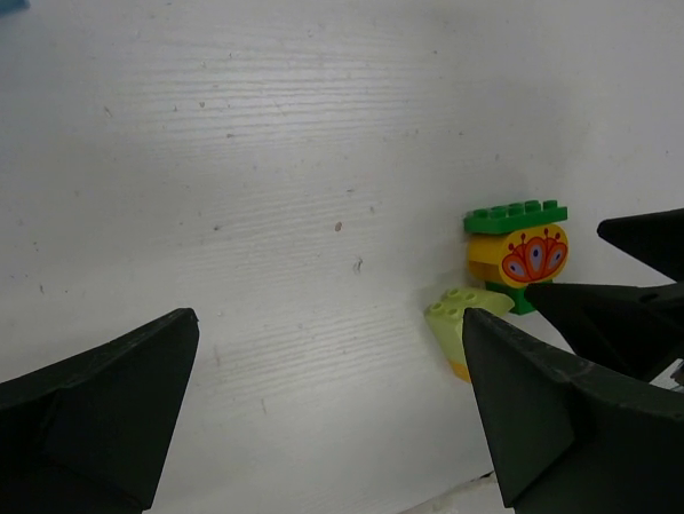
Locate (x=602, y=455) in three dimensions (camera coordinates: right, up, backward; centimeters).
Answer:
(4.1, -3.1, -6.8)

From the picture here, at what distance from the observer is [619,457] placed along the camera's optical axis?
64 millimetres

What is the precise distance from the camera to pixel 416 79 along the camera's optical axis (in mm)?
278

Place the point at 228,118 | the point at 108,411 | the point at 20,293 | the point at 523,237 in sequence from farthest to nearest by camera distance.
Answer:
the point at 523,237, the point at 228,118, the point at 20,293, the point at 108,411

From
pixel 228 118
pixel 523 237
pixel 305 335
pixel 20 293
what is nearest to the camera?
pixel 20 293

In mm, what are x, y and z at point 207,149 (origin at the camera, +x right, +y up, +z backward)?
(-69, 55, -231)

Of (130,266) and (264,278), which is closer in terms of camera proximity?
(130,266)

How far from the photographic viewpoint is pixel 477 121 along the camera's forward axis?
30.1 cm

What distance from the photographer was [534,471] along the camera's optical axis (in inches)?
3.65

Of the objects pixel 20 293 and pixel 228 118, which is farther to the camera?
pixel 228 118

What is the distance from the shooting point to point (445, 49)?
0.285 metres

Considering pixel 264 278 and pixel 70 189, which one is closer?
pixel 70 189

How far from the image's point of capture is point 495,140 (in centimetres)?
30.9

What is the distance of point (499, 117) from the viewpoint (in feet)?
1.012

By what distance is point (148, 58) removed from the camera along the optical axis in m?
0.215

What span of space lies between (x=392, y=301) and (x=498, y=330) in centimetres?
16.9

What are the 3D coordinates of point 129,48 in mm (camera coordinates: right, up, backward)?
(-100, 98, -212)

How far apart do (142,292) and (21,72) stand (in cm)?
10.9

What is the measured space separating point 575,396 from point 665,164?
0.413m

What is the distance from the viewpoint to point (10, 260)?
200 millimetres

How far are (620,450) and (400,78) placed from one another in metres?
0.250

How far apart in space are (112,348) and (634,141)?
1.366ft

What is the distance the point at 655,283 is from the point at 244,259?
378mm
